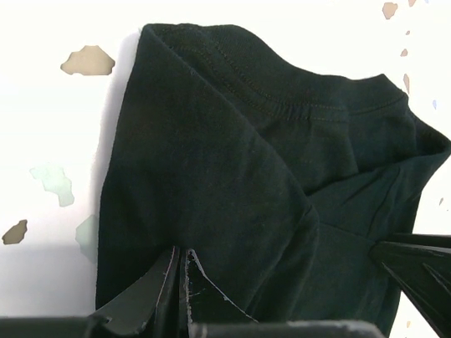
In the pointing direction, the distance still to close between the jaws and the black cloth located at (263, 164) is four centimetres.
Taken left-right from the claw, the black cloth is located four centimetres right.
